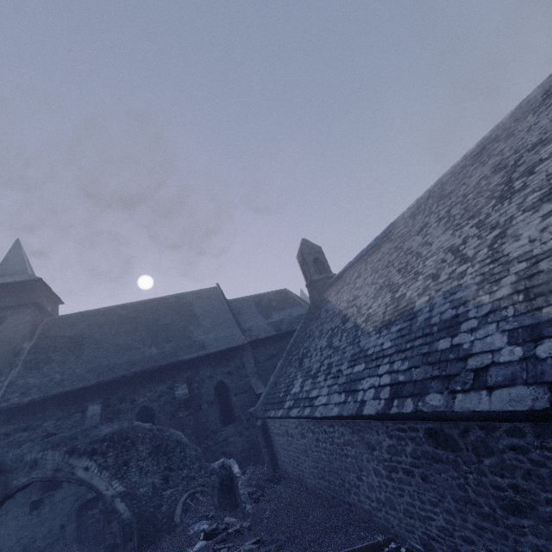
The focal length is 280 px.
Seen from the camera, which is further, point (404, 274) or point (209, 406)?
point (209, 406)

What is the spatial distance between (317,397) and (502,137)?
32.0 feet

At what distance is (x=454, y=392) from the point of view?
432cm

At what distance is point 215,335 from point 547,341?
690 inches

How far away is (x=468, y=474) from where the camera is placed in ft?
14.0

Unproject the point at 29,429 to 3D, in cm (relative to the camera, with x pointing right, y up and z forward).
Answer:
(-1222, -764, 1370)

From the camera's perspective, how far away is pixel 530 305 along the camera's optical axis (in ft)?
13.1

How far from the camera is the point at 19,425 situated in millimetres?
13656

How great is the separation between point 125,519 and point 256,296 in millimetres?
16708

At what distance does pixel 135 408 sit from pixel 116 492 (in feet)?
17.8

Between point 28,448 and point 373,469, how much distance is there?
12.2m

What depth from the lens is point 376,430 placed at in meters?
6.18

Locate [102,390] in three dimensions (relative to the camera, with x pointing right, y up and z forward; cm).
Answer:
(-960, -631, 1525)

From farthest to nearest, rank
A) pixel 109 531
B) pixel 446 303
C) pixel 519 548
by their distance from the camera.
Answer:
1. pixel 109 531
2. pixel 446 303
3. pixel 519 548

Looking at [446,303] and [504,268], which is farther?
[446,303]

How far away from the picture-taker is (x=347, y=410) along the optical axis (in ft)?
22.6

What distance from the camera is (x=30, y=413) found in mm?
13977

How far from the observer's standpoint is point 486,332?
14.5ft

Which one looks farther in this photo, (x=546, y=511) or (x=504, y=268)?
(x=504, y=268)

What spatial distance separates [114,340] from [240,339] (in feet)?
26.9

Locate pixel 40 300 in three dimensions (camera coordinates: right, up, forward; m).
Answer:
(-16.10, -1.68, 18.91)

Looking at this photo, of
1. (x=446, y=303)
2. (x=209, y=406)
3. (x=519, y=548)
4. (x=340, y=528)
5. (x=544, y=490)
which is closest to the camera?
(x=544, y=490)

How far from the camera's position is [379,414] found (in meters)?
5.68
